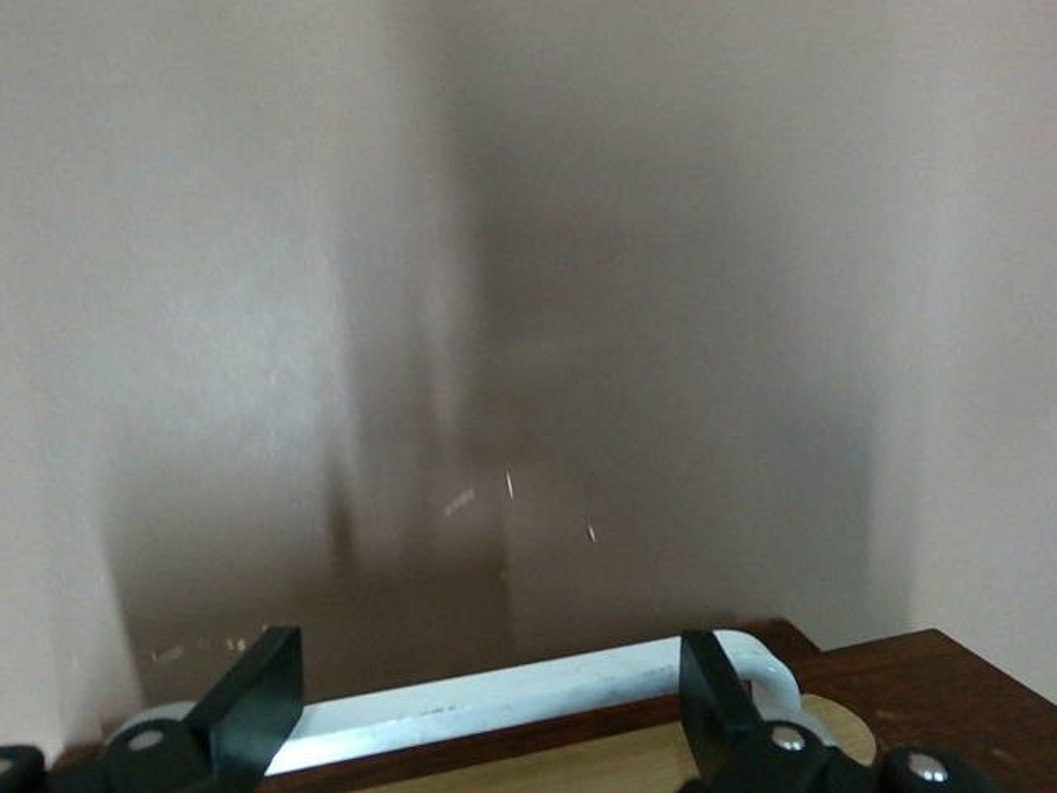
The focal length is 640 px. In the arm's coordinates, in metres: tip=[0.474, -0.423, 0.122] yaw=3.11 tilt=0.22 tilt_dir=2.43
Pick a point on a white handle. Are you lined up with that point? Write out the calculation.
White handle: at (529, 694)
Where the gripper would land: (493, 645)
Gap right in the picture ≈ 0.006 m
Gap up in the picture ≈ -0.005 m
Picture right, in the arm's axes = (cos(yaw), sin(yaw)) = (cos(3.11), sin(3.11)) = (-1.000, 0.032)
Picture up, in the arm's axes = (-sin(yaw), cos(yaw)) = (-0.032, -1.000)
Move = gap right * picture right + gap up * picture up = 0.006 * (-1.000, 0.032) + (-0.005) * (-0.032, -1.000) = (-0.006, 0.005) m
Target = tip + move = (0.474, -0.423) + (-0.006, 0.005) = (0.468, -0.418) m
Length of the move = sqrt((-0.006)^2 + 0.005^2) = 0.008 m
Lined up (within 0.02 m)? 0.008 < 0.02, so yes
